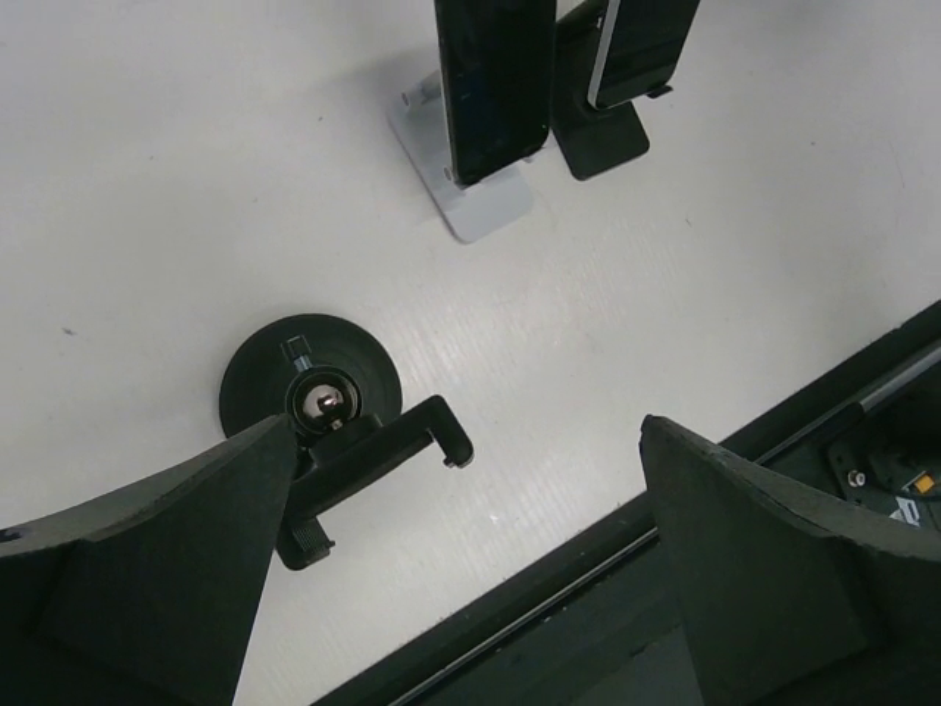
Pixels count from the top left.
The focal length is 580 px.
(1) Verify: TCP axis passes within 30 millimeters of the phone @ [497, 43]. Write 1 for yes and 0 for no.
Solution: 1
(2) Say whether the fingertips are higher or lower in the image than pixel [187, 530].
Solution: Higher
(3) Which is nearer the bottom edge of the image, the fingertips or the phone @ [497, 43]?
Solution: The fingertips
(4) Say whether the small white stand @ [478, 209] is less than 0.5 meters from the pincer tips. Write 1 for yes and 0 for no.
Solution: 1
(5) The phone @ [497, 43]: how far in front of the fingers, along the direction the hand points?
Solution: Roughly 0.24 meters
